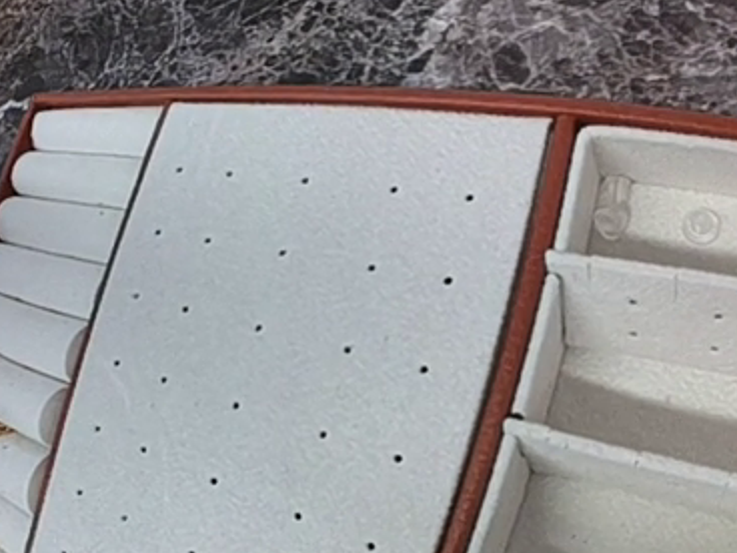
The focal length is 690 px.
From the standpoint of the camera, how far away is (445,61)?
0.489 feet

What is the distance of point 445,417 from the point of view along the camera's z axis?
0.10 m

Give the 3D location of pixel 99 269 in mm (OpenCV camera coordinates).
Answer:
(-61, -2, 147)

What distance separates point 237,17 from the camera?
184mm

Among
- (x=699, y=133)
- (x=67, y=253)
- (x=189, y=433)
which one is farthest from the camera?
(x=67, y=253)

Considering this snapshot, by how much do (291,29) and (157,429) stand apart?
4.27 inches

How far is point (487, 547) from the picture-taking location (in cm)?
9.9

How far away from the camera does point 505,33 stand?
14.4cm

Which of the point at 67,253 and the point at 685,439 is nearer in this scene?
the point at 685,439

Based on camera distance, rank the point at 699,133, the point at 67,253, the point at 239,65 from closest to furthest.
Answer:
the point at 699,133
the point at 67,253
the point at 239,65

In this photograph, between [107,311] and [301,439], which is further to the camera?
[107,311]

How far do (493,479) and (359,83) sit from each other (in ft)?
0.32

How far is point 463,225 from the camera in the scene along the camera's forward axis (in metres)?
0.11

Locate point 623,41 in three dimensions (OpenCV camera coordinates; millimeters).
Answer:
(54, -49, 131)

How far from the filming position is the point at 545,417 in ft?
0.36

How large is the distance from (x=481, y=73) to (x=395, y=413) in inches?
3.10

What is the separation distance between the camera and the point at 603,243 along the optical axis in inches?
4.69

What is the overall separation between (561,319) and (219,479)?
65 mm

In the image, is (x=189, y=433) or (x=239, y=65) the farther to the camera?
(x=239, y=65)

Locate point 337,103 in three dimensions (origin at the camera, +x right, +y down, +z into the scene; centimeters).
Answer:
(-0.6, -3.3, 13.0)

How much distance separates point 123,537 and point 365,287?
0.07m

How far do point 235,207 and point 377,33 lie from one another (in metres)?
0.06

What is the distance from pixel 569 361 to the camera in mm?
115
